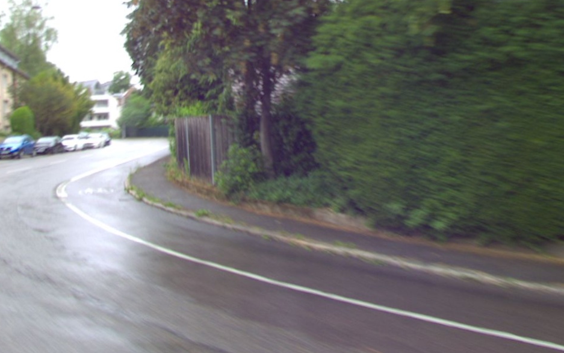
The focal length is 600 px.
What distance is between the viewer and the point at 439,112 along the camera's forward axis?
8954mm

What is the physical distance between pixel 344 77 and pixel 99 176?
54.0 feet

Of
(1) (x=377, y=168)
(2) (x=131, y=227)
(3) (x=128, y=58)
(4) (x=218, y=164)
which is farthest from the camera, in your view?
(3) (x=128, y=58)

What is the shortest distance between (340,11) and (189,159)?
319 inches

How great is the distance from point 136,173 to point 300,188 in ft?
38.6

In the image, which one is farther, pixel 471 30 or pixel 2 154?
pixel 2 154

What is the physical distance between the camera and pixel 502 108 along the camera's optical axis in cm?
834

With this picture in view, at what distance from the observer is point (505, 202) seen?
8.49 m

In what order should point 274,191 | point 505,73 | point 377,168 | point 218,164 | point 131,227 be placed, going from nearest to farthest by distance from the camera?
point 505,73 → point 377,168 → point 131,227 → point 274,191 → point 218,164

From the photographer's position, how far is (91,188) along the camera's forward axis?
19.2 meters

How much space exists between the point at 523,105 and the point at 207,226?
610 cm

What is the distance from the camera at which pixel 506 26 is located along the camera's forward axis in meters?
8.22

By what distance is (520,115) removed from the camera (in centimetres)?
821

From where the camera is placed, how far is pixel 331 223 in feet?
36.7

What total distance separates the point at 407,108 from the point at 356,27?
1527 mm

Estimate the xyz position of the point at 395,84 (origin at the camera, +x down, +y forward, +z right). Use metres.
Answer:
(-1.40, 9.37, 1.74)

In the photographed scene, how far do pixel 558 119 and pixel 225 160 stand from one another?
895 cm

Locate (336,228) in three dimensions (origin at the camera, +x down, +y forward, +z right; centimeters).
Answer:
(89, 1090, 94)

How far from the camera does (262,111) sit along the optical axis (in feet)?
44.3

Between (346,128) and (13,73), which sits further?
(13,73)

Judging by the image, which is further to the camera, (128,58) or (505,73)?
(128,58)

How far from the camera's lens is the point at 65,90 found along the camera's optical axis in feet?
220

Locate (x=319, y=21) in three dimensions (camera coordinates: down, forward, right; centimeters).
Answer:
(-277, 1099, 68)
